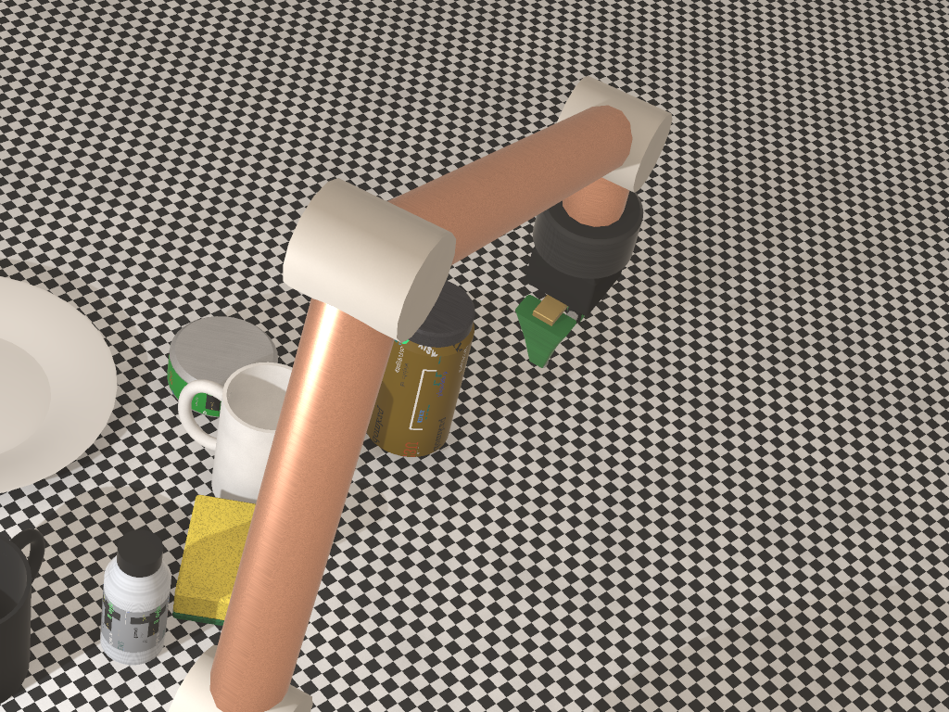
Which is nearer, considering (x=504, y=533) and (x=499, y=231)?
(x=499, y=231)

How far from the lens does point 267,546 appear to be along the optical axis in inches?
39.82

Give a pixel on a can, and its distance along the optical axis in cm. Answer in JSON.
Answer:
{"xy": [215, 355], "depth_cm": 149.0}

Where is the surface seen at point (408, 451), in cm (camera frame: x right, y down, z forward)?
(-5.2, 7.5, 148.7)

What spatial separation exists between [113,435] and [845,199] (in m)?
0.761

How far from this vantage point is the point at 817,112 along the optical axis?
1.919 meters

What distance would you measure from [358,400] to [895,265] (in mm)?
937

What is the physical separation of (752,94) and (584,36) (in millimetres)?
179

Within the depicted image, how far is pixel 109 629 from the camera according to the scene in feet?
4.262

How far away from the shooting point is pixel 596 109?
1267 mm

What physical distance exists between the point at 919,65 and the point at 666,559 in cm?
78.0

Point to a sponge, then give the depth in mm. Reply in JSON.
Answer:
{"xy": [211, 559], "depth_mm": 1357}

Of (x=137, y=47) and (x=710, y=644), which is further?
(x=137, y=47)

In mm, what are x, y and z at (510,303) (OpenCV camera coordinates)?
(31, -45, 1643)

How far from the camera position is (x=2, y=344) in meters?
1.500

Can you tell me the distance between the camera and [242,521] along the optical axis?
4.548ft

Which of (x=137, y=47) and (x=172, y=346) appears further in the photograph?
(x=137, y=47)

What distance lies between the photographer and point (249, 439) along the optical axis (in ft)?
4.486

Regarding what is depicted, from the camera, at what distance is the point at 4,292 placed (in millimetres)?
1521
